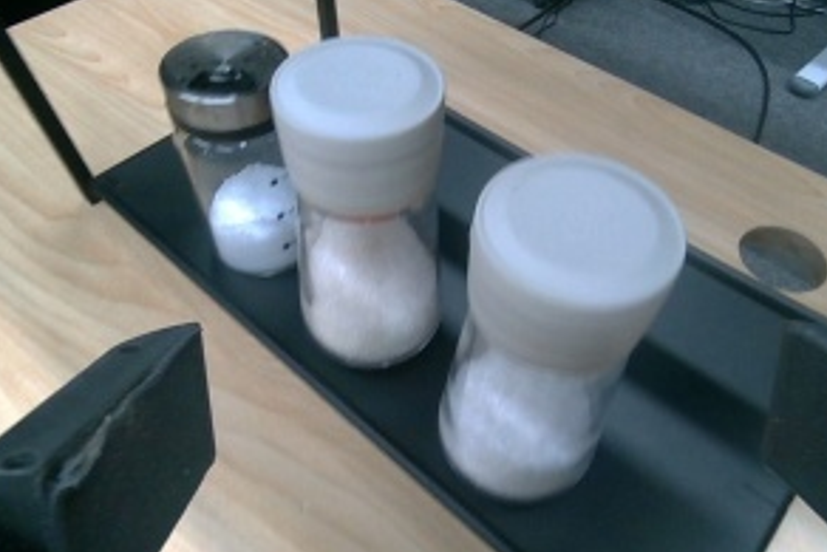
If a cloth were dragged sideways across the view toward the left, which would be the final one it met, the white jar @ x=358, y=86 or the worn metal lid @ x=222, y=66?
The worn metal lid.
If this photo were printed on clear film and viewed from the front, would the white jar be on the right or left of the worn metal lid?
Right.
